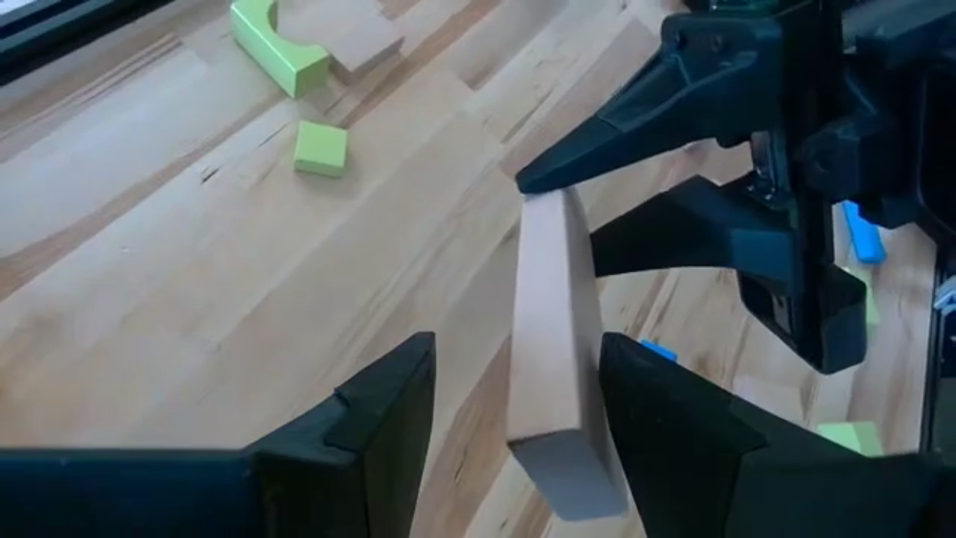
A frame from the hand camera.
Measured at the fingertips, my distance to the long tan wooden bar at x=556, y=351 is 0.8 cm.
